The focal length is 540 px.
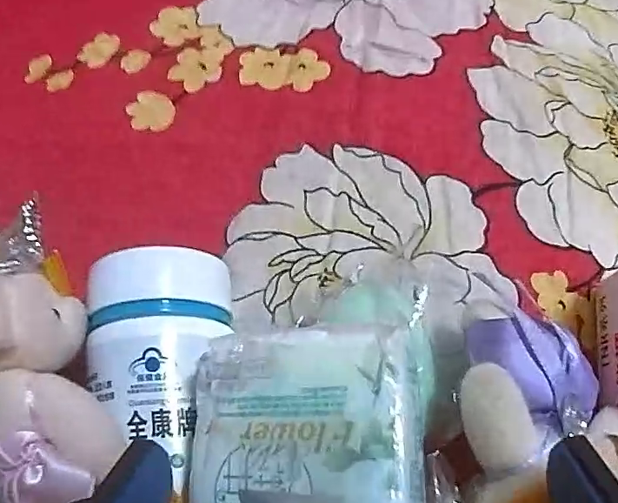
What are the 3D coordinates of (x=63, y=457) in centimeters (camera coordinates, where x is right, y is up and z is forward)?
(-6.2, -4.9, 11.5)

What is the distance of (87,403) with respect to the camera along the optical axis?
124 millimetres

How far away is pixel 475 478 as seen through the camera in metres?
0.122

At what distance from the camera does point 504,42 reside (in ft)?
0.818

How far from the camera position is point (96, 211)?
203 millimetres

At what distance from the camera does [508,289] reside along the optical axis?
0.186 m

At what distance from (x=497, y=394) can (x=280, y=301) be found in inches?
3.38

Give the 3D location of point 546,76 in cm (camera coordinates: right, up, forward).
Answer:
(11.7, 9.1, 23.9)

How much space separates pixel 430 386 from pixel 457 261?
2.65 inches

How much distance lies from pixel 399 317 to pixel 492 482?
0.169ft

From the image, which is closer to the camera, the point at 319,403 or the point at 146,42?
the point at 319,403

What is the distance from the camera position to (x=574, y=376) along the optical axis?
13.2cm

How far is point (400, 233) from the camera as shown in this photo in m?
0.197

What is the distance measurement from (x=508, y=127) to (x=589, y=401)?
0.133m

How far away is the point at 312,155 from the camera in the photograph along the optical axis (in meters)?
0.214

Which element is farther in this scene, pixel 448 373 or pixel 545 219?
pixel 545 219
